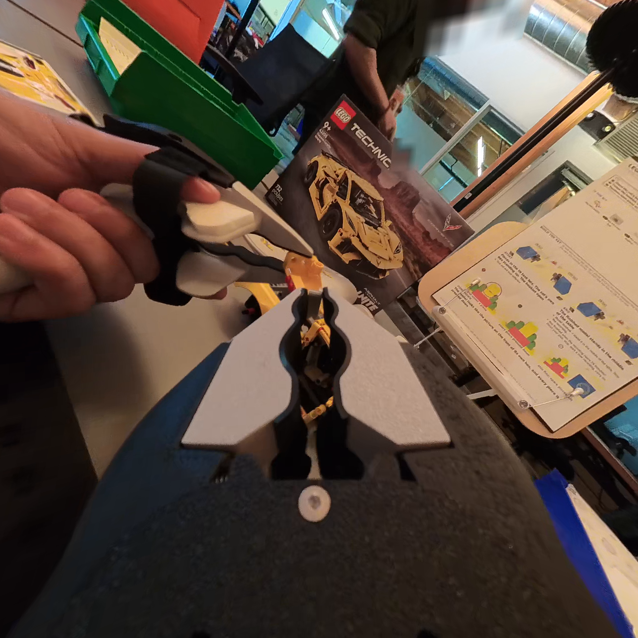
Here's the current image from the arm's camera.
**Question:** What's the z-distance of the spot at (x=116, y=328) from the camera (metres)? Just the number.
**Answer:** 0.199

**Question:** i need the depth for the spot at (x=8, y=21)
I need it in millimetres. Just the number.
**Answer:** 361

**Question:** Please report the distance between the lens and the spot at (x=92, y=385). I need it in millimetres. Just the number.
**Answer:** 166

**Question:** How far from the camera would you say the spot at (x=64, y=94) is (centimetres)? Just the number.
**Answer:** 34.1

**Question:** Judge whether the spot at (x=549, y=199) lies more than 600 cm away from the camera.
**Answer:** no

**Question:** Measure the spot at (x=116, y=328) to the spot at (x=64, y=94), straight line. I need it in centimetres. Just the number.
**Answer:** 36.8

